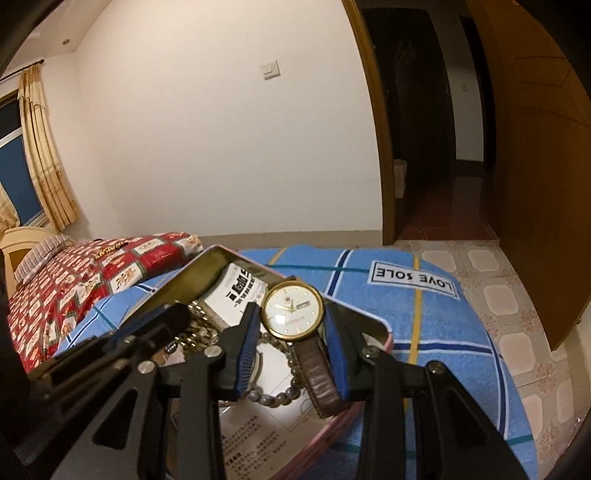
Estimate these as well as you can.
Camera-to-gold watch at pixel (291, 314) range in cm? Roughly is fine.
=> 11 cm
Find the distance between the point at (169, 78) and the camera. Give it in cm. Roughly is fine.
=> 91 cm
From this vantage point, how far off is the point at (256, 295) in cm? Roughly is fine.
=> 21 cm
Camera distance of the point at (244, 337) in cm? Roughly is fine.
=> 9 cm
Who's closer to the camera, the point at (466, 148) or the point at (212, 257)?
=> the point at (212, 257)
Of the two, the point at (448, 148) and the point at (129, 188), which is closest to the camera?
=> the point at (129, 188)
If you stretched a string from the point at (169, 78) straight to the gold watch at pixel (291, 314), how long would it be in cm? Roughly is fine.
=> 152 cm
